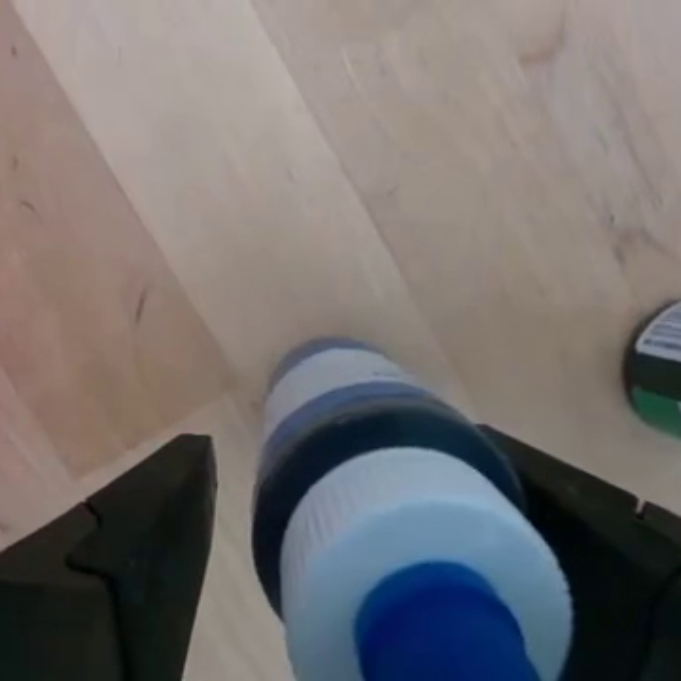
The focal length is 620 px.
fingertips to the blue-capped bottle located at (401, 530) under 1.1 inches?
Nope
